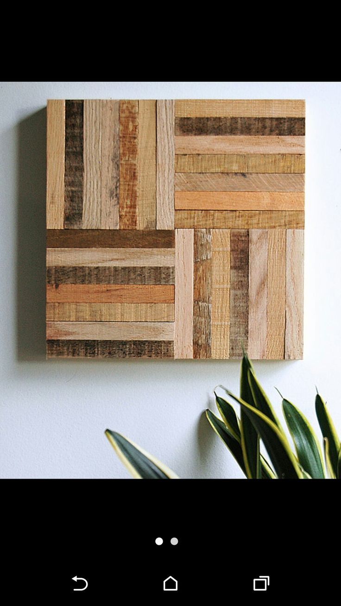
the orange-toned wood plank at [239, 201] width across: 2.2 cm
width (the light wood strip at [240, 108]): 2.0 cm
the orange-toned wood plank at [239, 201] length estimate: 15.5 cm
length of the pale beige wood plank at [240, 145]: 15.4 cm
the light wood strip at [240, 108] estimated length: 15.5 cm
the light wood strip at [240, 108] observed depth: 95.9 cm
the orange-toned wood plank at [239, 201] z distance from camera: 96.3 cm
